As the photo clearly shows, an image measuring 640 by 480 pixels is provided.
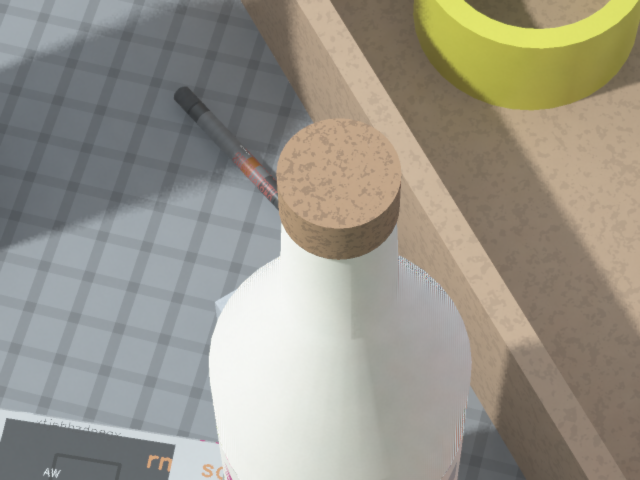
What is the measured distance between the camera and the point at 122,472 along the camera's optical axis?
27.79 inches

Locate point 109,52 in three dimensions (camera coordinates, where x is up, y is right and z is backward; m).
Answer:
(0.078, -0.087, -0.872)

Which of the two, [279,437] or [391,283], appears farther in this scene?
[279,437]

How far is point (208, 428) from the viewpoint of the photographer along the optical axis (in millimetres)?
798

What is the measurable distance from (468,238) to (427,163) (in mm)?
33

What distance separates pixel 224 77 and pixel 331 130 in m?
0.36

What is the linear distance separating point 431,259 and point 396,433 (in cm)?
19.9

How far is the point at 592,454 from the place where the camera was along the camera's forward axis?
71.2 cm

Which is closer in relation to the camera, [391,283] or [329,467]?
[391,283]

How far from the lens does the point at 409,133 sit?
768mm

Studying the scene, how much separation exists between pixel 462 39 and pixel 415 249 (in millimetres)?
91

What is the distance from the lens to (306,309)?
54.5 cm

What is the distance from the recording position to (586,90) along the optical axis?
0.85 metres

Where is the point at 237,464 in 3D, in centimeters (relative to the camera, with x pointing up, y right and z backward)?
(-6.6, -2.4, -62.0)

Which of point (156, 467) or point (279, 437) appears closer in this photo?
point (279, 437)

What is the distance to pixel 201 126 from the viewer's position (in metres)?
0.85

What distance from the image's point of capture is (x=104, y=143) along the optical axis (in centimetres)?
85.3

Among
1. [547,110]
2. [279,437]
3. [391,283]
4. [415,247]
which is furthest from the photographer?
[547,110]

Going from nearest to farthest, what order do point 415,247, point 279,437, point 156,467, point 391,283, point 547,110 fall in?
point 391,283, point 279,437, point 156,467, point 415,247, point 547,110

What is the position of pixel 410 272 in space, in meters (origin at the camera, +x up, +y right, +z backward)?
(-0.009, 0.025, -0.580)

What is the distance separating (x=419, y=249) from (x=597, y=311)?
0.262 ft

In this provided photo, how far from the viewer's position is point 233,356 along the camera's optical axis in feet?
1.94

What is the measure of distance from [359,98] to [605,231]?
12.3 centimetres
